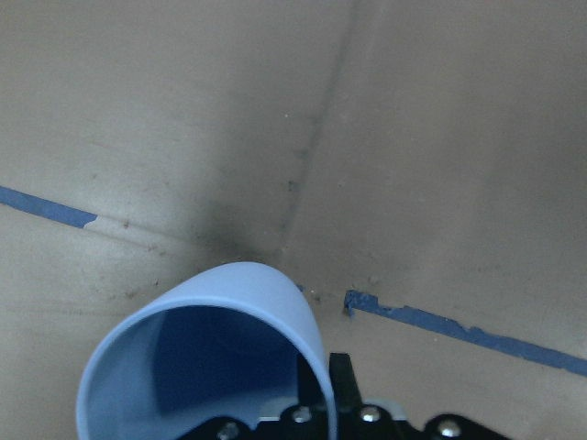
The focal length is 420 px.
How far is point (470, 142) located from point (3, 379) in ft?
1.001

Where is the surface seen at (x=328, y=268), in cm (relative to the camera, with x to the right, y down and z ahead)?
(1.8, 2.8, 24.3)

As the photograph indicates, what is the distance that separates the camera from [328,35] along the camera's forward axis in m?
0.227

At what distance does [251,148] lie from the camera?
23.5 centimetres

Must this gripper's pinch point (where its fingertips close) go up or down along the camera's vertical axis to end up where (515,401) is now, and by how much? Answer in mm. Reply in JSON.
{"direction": "down", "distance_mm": 50}

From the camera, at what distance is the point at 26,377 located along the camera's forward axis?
25.2 centimetres

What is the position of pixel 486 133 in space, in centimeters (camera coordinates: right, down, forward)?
(10.4, -4.7, 23.3)

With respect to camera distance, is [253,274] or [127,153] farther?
[127,153]

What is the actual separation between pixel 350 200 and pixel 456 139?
6.7 cm

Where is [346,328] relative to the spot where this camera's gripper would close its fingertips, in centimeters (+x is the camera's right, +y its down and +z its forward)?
(1.7, 0.5, 8.7)

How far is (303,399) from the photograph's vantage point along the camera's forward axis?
0.133m

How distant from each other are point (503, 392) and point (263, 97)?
22.2 centimetres

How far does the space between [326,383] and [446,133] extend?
0.160 m

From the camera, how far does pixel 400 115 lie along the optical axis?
232 millimetres

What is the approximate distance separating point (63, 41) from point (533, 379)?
0.329m

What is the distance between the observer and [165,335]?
0.598 feet

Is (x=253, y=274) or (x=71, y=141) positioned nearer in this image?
(x=253, y=274)

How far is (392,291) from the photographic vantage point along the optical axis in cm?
24.5

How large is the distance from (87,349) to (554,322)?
27.4cm

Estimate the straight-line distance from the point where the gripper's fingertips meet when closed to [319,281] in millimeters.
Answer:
86

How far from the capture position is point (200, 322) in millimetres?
217

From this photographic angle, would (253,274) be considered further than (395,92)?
No

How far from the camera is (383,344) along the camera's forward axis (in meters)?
0.248

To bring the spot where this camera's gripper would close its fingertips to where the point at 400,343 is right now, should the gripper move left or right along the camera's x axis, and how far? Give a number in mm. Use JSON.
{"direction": "right", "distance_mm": 48}

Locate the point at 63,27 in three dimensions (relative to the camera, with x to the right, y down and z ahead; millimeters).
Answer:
(-126, -103, 227)
